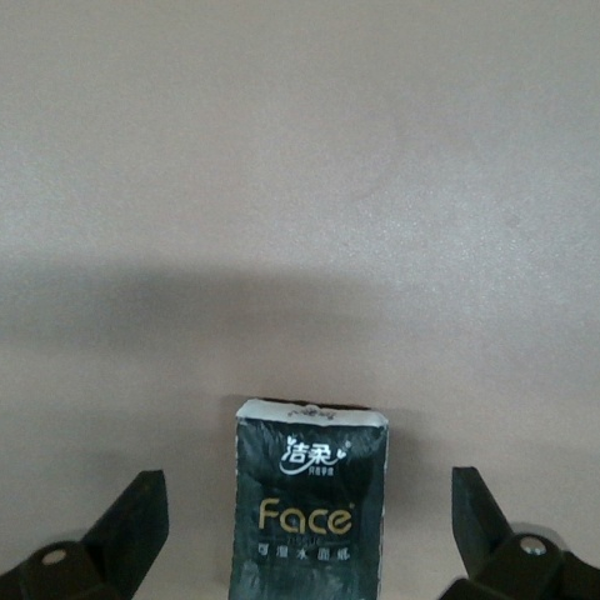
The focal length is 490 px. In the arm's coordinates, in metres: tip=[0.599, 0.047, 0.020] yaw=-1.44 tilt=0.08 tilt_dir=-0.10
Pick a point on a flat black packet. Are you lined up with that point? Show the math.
Flat black packet: at (308, 506)
Where the gripper would land: (309, 478)
Error right in the image ≈ 0.000 m
Error up in the image ≈ -0.010 m
Image right, in the arm's axes = (cos(yaw), sin(yaw)) = (cos(-1.44), sin(-1.44)) = (0.130, -0.991)
Image up, in the arm's axes = (-sin(yaw), cos(yaw)) = (0.991, 0.130)
Move = error right * image right + error up * image up = 0.000 * (0.130, -0.991) + (-0.010) * (0.991, 0.130) = (-0.010, -0.001) m
Goal = tip + move = (0.599, 0.047) + (-0.010, -0.001) = (0.589, 0.046) m
Length of the move = sqrt((-0.010)^2 + (-0.001)^2) = 0.010 m
Lined up (within 0.02 m)? 0.010 < 0.02, so yes
